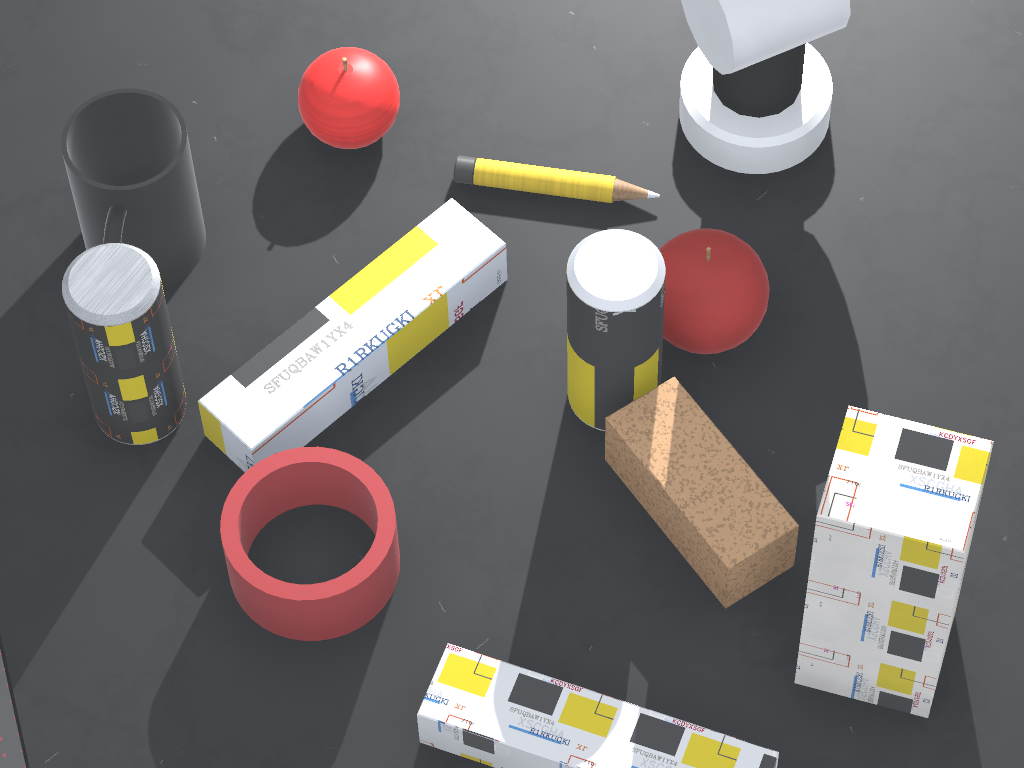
**What is the Euclidean distance between the roll of tape at (292,490) and the box at (700,492)? Roughly is fine. Tell me briefly.**
approx 0.2 m

**So how far away from us is the marker in this picture? Roughly is fine. Answer in a sentence.**
It's roughly 1.8 m from the lens.

**Estimate the roll of tape's real width, not how big it looks in the image. Roughly is fine. Tell me briefly.**
roughly 0.1 m

**How far is the roll of tape from me, looking through this camera? Roughly is fine. Answer in a sentence.**
Its depth is about 1.7 m.

